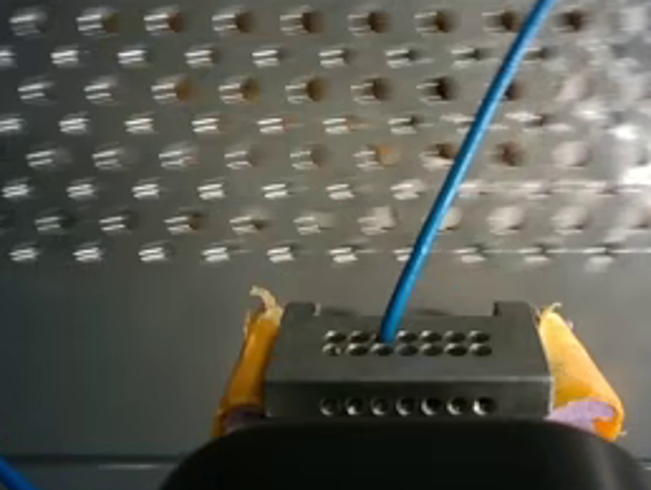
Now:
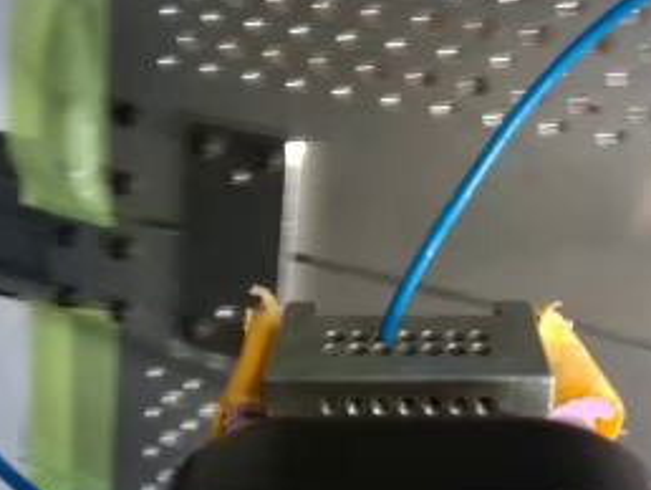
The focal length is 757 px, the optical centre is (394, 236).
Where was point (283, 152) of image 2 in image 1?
out of view
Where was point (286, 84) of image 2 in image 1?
out of view
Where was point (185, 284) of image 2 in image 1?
out of view
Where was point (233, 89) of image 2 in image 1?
out of view
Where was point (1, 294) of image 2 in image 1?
out of view
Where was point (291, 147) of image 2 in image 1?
out of view
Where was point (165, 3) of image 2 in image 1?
out of view
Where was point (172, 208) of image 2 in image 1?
out of view
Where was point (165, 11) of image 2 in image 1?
out of view
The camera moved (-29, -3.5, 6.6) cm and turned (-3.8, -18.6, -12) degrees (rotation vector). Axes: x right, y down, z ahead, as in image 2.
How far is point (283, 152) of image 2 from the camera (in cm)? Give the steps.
In image 1: out of view, so can't triangulate
Estimated depth ~ 30.0 cm
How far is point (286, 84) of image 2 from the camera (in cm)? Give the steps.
In image 1: out of view, so can't triangulate
Estimated depth ~ 29.8 cm
